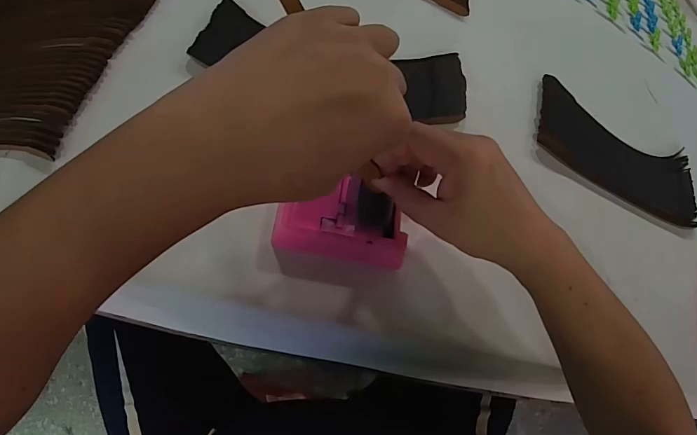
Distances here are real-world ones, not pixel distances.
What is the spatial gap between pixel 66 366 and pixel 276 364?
561 mm

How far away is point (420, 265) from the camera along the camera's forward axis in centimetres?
38.1

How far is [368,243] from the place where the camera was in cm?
35.0

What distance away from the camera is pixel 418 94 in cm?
44.0

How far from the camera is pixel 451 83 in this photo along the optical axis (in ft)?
1.503

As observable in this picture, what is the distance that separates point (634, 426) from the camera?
243mm

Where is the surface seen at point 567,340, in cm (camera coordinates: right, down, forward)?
(17.0, 8.8, 29.0)

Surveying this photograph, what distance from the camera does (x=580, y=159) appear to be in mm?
456

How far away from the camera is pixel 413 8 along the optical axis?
0.502 meters

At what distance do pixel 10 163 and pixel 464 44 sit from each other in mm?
530

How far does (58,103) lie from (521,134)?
507mm

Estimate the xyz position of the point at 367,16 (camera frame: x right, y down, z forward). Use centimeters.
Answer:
(2.4, -24.3, 47.6)

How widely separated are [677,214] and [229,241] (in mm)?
577

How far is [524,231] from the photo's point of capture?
10.97 inches

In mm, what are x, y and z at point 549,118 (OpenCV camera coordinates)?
(241, -127, 472)

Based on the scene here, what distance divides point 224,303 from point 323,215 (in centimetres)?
12.0

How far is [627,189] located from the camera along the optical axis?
466mm

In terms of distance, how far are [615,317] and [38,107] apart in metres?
0.566

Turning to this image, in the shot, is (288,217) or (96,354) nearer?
(288,217)
